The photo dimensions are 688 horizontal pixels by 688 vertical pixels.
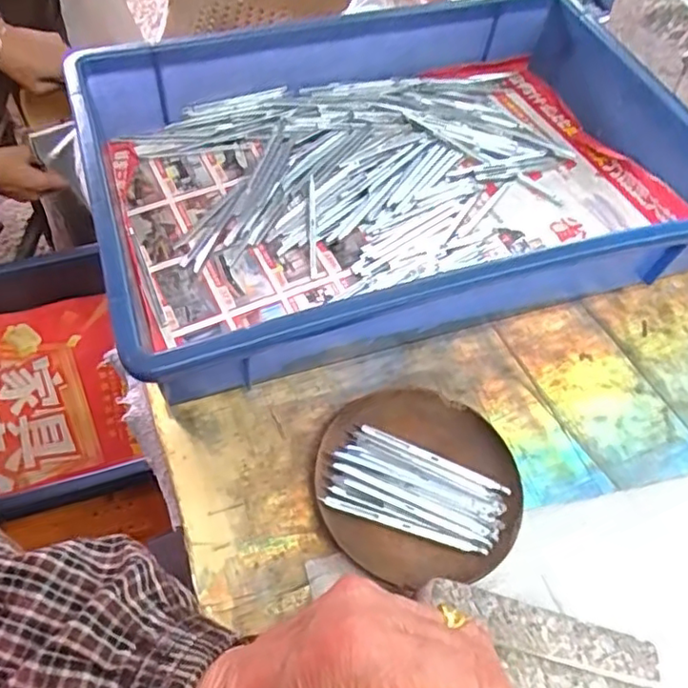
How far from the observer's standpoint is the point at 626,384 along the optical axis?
0.42m

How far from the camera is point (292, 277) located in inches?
17.46

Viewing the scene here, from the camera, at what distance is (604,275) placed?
43.8 centimetres

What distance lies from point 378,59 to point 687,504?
0.41m

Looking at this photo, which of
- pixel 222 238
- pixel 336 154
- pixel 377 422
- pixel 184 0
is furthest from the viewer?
pixel 184 0

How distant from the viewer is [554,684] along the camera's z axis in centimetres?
27.0

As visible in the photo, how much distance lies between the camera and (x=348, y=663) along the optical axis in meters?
0.19

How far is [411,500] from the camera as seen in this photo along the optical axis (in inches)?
13.92

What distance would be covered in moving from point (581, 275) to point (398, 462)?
0.18 meters

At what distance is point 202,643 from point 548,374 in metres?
0.29

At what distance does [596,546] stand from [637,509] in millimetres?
36

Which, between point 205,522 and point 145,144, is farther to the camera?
point 145,144

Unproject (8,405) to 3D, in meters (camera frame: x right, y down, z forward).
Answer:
(-0.371, 0.068, 0.654)

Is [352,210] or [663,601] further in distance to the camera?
[352,210]

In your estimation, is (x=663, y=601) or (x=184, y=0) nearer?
(x=663, y=601)

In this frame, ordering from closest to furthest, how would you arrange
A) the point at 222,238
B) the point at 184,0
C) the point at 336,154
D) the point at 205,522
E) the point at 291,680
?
the point at 291,680 < the point at 205,522 < the point at 222,238 < the point at 336,154 < the point at 184,0

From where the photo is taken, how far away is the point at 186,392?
1.237ft

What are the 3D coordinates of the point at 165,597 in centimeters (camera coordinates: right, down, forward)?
(-7.4, 10.5, 25.1)

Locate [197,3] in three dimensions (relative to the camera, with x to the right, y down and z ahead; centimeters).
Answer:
(-19.8, -45.7, 81.1)

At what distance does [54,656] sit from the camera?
21.1 centimetres

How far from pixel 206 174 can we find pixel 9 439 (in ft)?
1.25

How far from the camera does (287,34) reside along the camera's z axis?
0.48 metres

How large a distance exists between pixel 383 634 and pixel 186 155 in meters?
0.41
